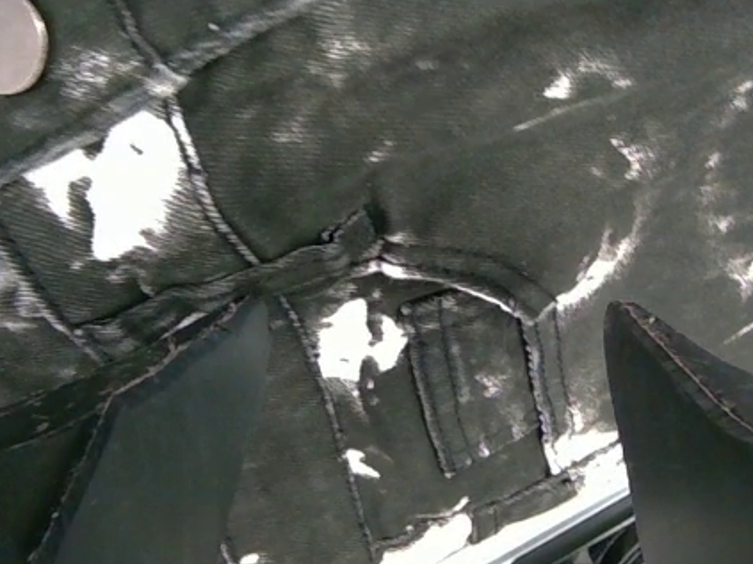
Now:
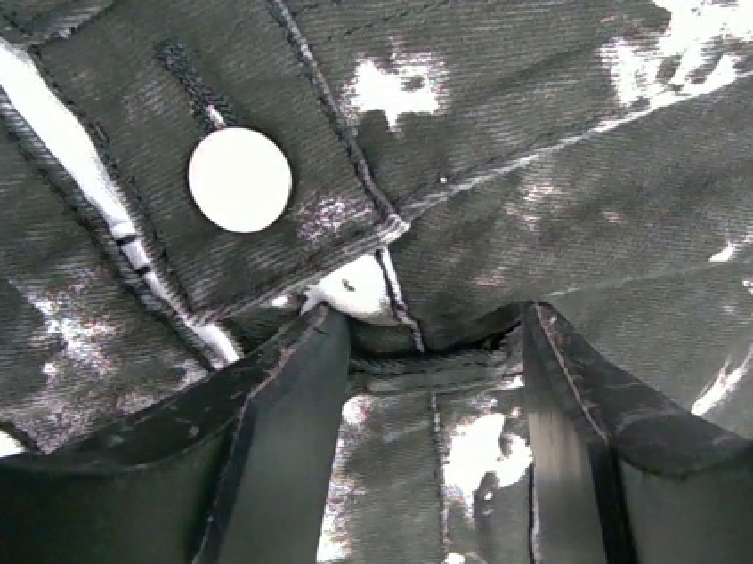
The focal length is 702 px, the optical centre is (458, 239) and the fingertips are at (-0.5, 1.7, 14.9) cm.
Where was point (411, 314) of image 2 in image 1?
[222, 213]
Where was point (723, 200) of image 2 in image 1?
[550, 35]
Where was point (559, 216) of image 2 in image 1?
[369, 71]
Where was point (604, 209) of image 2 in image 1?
[417, 59]
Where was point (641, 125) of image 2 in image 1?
out of view
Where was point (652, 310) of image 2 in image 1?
[509, 178]
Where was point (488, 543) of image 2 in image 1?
[383, 434]
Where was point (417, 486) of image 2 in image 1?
[290, 381]
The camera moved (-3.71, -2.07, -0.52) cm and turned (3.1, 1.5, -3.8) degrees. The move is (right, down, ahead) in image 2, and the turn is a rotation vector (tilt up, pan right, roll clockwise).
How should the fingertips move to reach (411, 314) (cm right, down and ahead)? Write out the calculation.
Match in image 1: (222, 213)
Lens distortion: small
Without the rotation = (222, 213) rotated by (-3.1, -1.5, 3.8) degrees = (203, 235)
Shift in x = 203 − 411 = -208 px
Pixels from centre = 203 − 458 = -255 px
Depth = (focal length × move right − pixels from centre × move ahead) / shift = (702 × (-3.71) − (-255) × (-0.52)) / (-208) = (-2604.42 − 132.6) / (-208) = -2737.02 / (-208) = 13.2 cm
Right of the camera = (x − centre x) × depth / focal length = (411 − 458) × 13.2 / 702 = -0.9 cm
Down from the camera = (y − centre y) × depth / focal length = (314 − 239) × 13.2 / 702 = 1.4 cm
Offset = (right, down, depth) − fingertips = (-0.9, 1.4, 13.2) − (-0.5, 1.7, 14.9) = (-0.4, -0.3, -1.7) cm
Between the fingers? maybe
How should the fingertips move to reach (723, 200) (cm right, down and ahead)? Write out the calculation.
Match in image 1: (550, 35)
Lens distortion: small
Without the rotation = (550, 35) rotated by (-3.1, -1.5, 3.8) degrees = (542, 82)
Shift in x = 542 − 723 = -181 px
Pixels from centre = 542 − 458 = 84 px
Depth = (focal length × move right − pixels from centre × move ahead) / shift = (702 × (-3.71) − 84 × (-0.52)) / (-181) = (-2604.42 − (-43.68)) / (-181) = -2560.74 / (-181) = 14.1 cm
Right of the camera = (x − centre x) × depth / focal length = (723 − 458) × 14.1 / 702 = 5.3 cm
Down from the camera = (y − centre y) × depth / focal length = (200 − 239) × 14.1 / 702 = -0.8 cm
Offset = (right, down, depth) − fingertips = (5.3, -0.8, 14.1) − (-0.5, 1.7, 14.9) = (5.8, -2.5, -0.8) cm
Between the fingers? no
